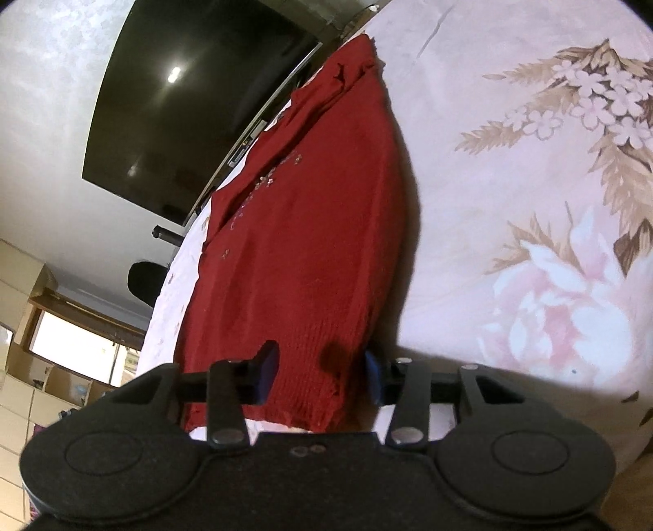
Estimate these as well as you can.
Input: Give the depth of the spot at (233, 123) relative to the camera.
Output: 1.048 metres
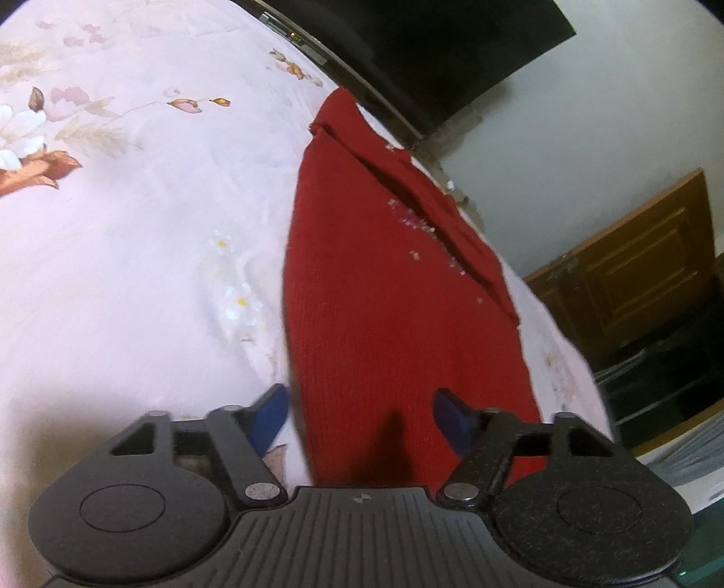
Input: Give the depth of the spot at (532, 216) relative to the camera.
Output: 1.443 metres
